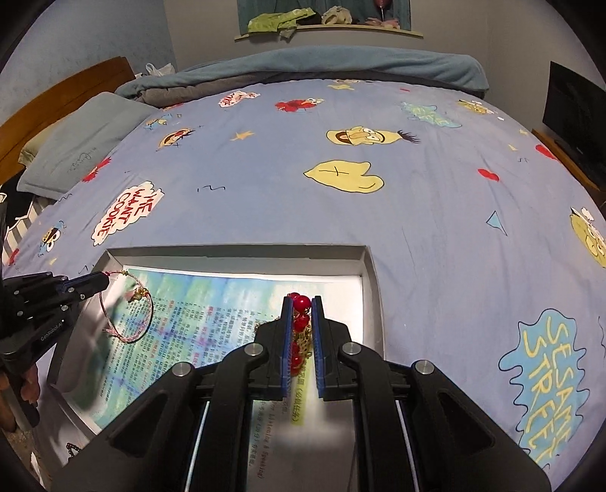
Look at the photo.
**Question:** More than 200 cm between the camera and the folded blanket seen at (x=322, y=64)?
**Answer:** nope

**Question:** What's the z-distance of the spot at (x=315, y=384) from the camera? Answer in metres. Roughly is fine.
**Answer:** 0.13

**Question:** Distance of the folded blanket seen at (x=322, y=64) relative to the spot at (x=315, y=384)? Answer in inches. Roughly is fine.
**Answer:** 41

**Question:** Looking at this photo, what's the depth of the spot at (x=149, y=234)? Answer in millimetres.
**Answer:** 266

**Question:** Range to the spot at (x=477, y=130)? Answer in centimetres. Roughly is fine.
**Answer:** 36

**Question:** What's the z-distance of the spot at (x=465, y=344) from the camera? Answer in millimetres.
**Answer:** 128

